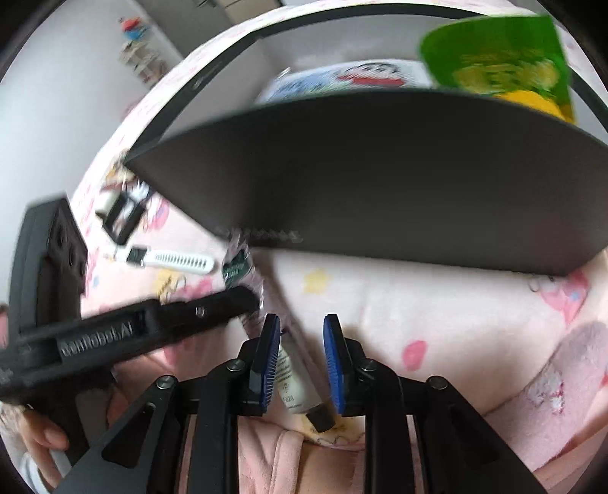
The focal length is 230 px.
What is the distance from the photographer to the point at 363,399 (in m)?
0.068

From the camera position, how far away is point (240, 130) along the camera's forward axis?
7.4 cm

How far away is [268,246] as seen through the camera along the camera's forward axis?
0.183 meters

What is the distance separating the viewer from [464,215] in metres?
0.083

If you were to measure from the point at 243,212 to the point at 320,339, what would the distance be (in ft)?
0.313

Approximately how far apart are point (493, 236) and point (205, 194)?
0.524 feet

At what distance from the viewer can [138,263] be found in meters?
0.247

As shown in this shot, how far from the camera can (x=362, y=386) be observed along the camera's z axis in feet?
0.240

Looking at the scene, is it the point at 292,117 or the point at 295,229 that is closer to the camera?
the point at 292,117

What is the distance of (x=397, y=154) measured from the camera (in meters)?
0.067

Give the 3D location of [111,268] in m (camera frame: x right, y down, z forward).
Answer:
(-0.286, 0.014, 0.268)

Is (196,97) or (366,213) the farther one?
(196,97)

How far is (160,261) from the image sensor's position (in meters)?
0.232

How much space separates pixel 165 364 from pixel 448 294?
0.824ft

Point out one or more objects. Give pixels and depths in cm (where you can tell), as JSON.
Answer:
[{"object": "green snack packet", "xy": [501, 64]}, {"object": "cartoon-printed pack", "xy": [342, 76], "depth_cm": 17.5}]

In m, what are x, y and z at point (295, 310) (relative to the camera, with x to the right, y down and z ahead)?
(-0.004, 0.035, 0.161)

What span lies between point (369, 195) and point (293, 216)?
0.049 m

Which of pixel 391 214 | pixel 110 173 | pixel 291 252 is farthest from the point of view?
pixel 110 173
